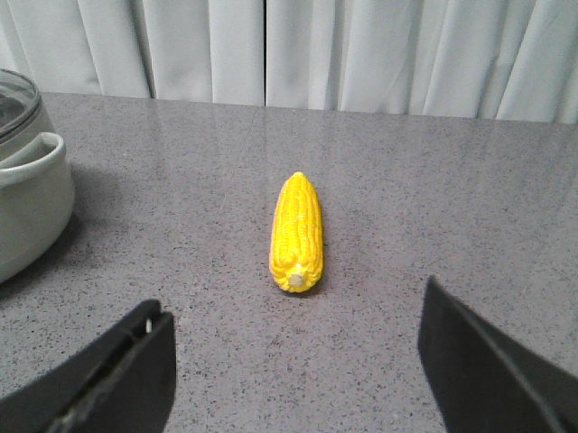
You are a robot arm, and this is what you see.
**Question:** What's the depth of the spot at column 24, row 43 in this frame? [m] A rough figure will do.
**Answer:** 0.73 m

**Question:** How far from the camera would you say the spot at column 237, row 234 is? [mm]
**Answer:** 477 mm

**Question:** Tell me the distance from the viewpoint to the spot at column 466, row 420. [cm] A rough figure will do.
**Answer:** 9 cm

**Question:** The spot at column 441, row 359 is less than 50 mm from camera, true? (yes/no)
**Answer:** No

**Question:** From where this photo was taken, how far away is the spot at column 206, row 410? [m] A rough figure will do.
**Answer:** 0.31 m

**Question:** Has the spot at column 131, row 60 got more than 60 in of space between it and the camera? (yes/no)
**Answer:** No

